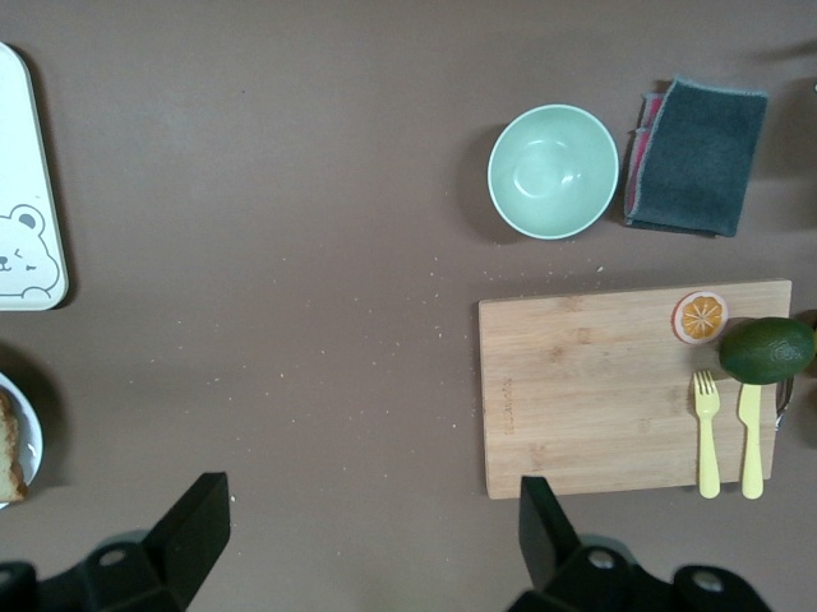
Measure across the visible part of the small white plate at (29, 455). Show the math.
Actual span: about 10.4 cm
Edges: (15, 385), (36, 472)
Span in pixels = sqrt((36 - 15)^2 + (472 - 385)^2) = 89 px
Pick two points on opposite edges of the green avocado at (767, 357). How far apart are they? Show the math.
Actual span: about 6.4 cm
Edges: (767, 318), (767, 383)
Span in pixels = 383 - 318 = 65 px
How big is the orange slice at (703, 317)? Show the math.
Actual span: about 5.7 cm
Edges: (673, 317), (727, 317)
Span in pixels = 727 - 673 = 54 px
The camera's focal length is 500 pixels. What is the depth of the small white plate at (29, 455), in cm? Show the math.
Distance from the camera = focal length * actual span / span in pixels = 500 * 10.4 / 89 = 58.4 cm
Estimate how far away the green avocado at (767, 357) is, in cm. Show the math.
Distance from the camera = focal length * actual span / span in pixels = 500 * 6.4 / 65 = 49.2 cm
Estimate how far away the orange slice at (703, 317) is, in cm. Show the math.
Distance from the camera = focal length * actual span / span in pixels = 500 * 5.7 / 54 = 52.8 cm
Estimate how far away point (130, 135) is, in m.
0.496
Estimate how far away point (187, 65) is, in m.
0.480
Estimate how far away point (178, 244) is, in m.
0.522
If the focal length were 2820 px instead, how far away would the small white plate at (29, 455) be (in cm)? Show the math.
Distance from the camera = focal length * actual span / span in pixels = 2820 * 10.4 / 89 = 329.5 cm
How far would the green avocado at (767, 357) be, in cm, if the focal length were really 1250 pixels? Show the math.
Distance from the camera = focal length * actual span / span in pixels = 1250 * 6.4 / 65 = 123.1 cm
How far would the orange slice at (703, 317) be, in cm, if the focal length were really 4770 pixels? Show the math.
Distance from the camera = focal length * actual span / span in pixels = 4770 * 5.7 / 54 = 503.5 cm
